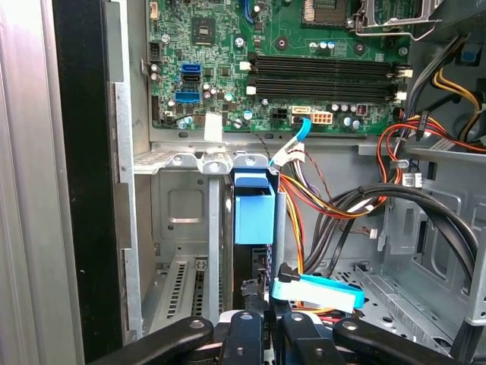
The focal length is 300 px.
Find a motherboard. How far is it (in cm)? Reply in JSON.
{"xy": [260, 64], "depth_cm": 27.5}
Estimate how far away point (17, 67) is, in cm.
27.8
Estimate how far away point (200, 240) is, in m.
0.323
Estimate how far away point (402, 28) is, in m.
0.275
